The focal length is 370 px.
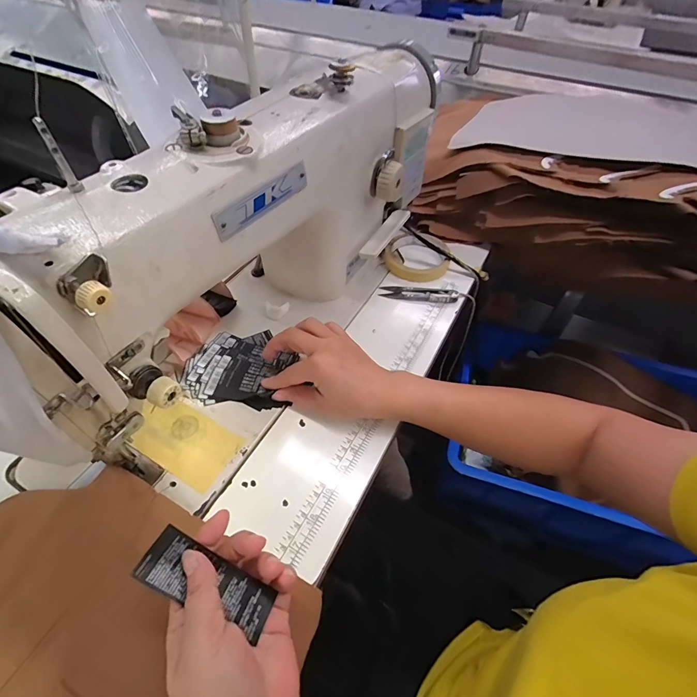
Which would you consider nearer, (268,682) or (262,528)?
(268,682)

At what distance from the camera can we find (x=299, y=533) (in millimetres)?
313

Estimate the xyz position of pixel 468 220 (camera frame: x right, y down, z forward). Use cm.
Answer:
(17.6, -18.8, 54.5)

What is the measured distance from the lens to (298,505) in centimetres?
32.7

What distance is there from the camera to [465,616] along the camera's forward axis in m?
0.42

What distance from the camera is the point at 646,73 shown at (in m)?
0.64

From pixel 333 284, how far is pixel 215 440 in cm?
23.1

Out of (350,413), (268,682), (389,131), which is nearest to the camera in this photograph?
(268,682)

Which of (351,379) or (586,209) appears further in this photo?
(586,209)

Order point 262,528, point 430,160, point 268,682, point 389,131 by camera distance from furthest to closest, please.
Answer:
point 430,160, point 389,131, point 262,528, point 268,682

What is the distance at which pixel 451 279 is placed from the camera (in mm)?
511

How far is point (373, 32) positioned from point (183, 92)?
2.514 feet

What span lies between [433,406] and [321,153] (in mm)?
250

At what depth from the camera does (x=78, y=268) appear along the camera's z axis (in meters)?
0.19

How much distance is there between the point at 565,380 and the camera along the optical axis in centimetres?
77.0

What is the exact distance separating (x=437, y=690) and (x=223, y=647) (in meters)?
0.27

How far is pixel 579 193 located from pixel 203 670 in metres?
0.58

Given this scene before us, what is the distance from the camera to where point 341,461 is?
13.88 inches

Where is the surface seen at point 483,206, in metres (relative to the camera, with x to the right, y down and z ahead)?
(0.191, -0.202, 0.526)

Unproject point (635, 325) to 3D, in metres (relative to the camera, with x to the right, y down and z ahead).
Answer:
(0.777, -0.062, 1.005)

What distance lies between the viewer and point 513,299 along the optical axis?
0.95m

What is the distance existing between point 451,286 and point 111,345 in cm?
40.7
